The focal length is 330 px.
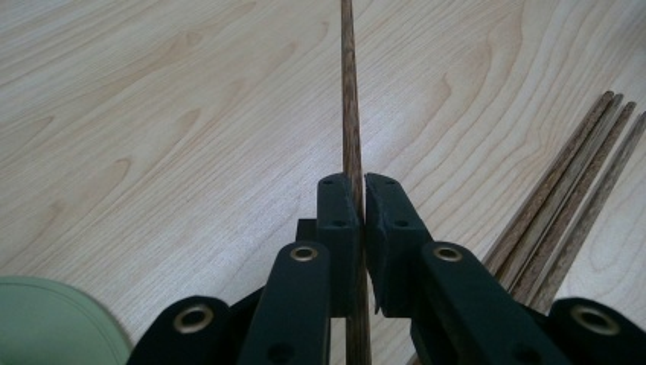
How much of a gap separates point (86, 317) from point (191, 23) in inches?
8.10

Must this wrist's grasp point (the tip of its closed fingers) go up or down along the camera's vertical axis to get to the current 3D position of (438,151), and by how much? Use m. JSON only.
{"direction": "up", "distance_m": 0.025}

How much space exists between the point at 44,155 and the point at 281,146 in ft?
0.456

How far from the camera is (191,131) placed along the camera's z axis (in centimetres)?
20.0

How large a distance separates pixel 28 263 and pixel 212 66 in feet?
0.503

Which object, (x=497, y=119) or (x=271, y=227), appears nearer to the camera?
(x=271, y=227)

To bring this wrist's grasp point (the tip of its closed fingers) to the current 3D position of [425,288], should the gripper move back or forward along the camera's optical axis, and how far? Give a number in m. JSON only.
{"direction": "back", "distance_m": 0.046}

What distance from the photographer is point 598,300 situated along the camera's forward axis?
0.154 meters

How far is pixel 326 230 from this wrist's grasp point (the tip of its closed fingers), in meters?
0.038

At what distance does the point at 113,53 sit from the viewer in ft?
0.760

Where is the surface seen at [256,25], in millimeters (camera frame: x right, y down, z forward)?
(-48, -117, 245)

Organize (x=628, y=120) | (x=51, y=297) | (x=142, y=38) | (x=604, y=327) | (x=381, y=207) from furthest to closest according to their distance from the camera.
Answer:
1. (x=142, y=38)
2. (x=628, y=120)
3. (x=51, y=297)
4. (x=381, y=207)
5. (x=604, y=327)

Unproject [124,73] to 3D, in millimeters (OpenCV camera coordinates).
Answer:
(-134, -74, 223)

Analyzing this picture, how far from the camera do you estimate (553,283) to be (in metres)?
0.154

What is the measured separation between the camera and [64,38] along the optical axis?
0.239 metres

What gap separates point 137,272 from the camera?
0.161m

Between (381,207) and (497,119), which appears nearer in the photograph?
(381,207)

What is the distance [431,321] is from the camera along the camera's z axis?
6.5cm

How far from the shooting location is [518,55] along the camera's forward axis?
227 mm

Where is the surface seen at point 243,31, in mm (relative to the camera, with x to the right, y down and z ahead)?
(-58, -111, 242)

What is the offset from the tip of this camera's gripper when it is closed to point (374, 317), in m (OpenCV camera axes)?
(0.013, 0.054, 0.035)

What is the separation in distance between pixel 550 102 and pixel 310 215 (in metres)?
0.170

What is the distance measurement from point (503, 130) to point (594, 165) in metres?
0.050

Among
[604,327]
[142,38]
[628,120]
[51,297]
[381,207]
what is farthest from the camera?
[142,38]

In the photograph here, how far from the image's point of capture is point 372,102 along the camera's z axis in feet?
0.689

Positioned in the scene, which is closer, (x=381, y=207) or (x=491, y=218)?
(x=381, y=207)

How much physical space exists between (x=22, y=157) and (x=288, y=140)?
0.514 ft
